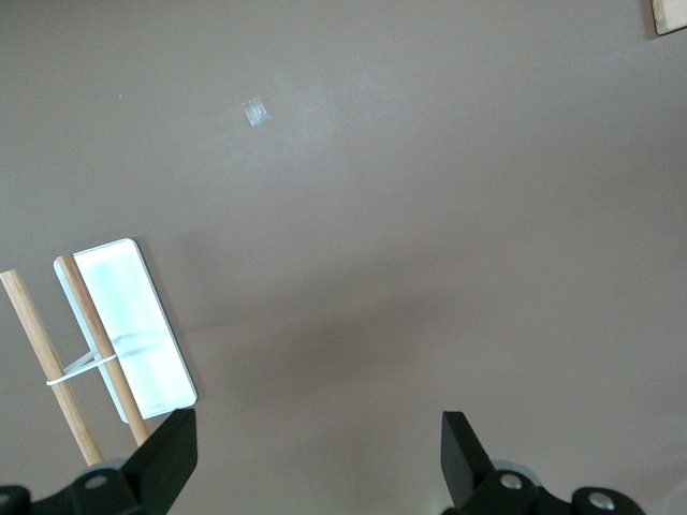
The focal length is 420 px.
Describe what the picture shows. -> A plain grey-brown surface holds a pale, round-cornered rectangular object on the left with two wooden sticks joined by a white band beside it, a small shiny clear patch near the top, part of a light wooden-looking object in the top right corner, and black gripper fingers at the bottom.
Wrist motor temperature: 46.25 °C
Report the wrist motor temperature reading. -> The wrist motor temperature is 46.25 °C.
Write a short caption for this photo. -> Two wooden sticks and a pale rectangular object lie near a robot's black gripper fingers.
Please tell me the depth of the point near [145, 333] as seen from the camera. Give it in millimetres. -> 541 millimeters
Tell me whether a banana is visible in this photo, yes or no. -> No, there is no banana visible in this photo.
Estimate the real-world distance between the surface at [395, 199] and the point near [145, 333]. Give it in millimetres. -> 369 millimeters
